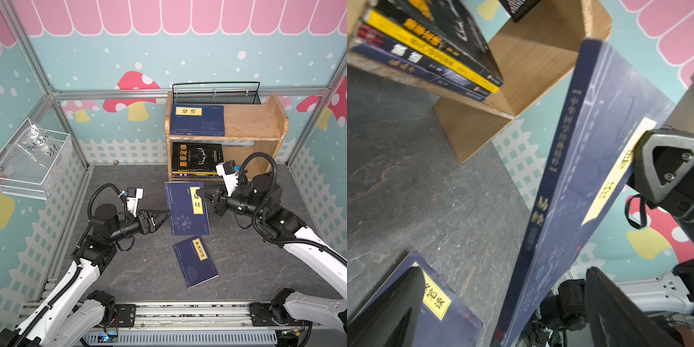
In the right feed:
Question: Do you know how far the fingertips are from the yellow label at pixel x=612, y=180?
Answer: 114 mm.

